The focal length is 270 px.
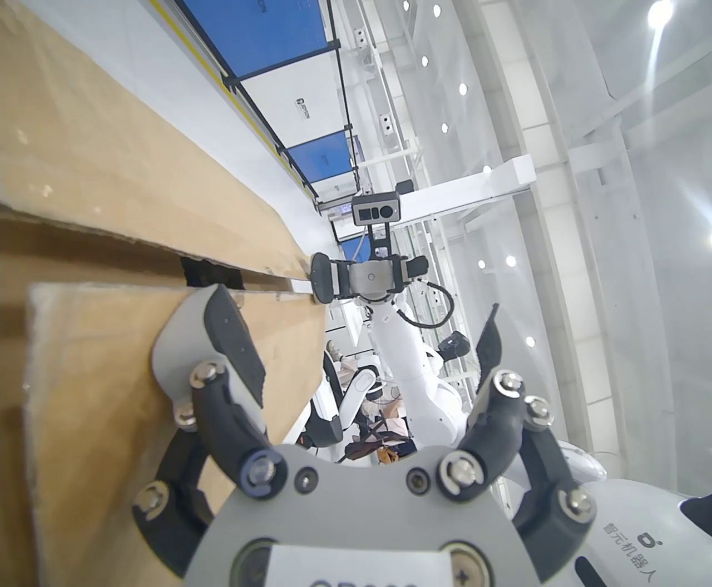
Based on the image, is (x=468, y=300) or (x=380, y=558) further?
(x=468, y=300)

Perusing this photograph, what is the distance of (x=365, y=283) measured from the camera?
0.34 m

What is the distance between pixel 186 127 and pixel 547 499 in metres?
2.32

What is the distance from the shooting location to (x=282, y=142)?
11.874ft

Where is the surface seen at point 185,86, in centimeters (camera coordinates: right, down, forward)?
(-127.0, -147.1, 178.9)

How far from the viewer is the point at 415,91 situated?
5.99m

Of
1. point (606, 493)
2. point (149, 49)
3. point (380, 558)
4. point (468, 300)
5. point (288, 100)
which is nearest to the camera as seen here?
point (380, 558)

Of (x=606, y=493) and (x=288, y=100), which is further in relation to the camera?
(x=288, y=100)

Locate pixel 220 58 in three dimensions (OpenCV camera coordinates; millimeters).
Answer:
(-1276, -2091, 2231)

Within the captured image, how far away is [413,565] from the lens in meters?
0.05

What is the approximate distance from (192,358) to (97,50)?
1.85 meters

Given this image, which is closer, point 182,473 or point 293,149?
point 182,473

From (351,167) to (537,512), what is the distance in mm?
5127

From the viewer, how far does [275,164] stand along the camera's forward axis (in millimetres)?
3632

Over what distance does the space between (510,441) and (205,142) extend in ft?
8.12

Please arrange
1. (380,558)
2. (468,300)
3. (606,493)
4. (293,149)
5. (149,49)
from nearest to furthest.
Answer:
(380,558), (606,493), (149,49), (293,149), (468,300)

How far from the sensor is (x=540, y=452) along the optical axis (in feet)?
0.23

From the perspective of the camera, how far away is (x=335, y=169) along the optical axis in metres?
4.63

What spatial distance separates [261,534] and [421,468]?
3.7 cm

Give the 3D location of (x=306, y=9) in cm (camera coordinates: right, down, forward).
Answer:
(-45.1, -222.5, 193.5)

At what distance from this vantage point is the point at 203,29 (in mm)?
1927

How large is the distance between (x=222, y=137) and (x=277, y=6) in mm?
1069

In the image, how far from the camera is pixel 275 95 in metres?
2.77
